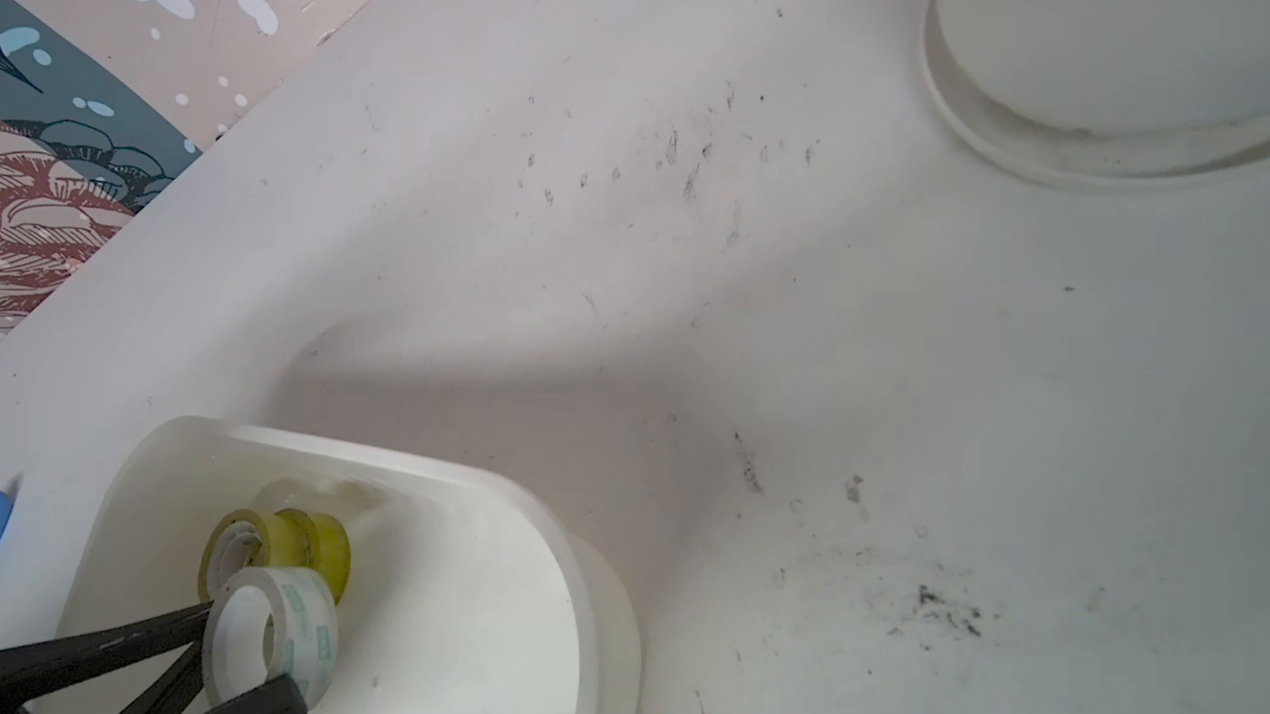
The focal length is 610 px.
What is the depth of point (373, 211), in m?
0.343
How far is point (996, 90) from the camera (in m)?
0.178
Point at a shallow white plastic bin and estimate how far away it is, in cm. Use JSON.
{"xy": [489, 663], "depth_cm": 23.2}
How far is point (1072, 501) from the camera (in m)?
0.166
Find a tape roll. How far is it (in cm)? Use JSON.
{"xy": [253, 649], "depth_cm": 19.9}
